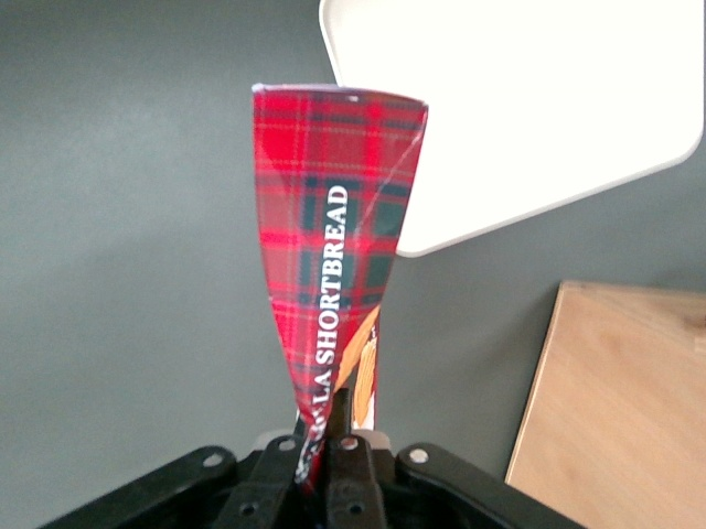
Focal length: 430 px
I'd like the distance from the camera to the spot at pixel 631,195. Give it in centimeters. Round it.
49 centimeters
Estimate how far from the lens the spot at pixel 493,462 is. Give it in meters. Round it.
0.58 meters
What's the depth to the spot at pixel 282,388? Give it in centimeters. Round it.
49 centimeters
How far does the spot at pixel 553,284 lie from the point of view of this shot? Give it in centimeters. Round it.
51 centimeters
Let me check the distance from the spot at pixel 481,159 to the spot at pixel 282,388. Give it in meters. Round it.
0.34 meters
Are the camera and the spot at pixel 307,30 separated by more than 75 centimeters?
no
